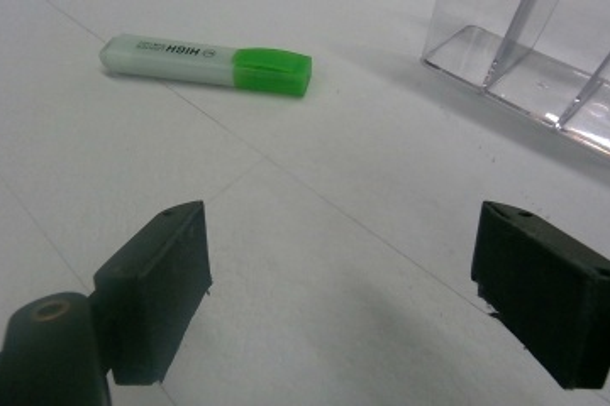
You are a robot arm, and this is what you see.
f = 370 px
How wide does the hand have to open to take the green-capped highlighter?
Answer: 2.0 cm
How long would the green-capped highlighter be if I held it up to a ruler?
Answer: 12.0 cm
Camera distance of the green-capped highlighter?
Answer: 19.6 cm
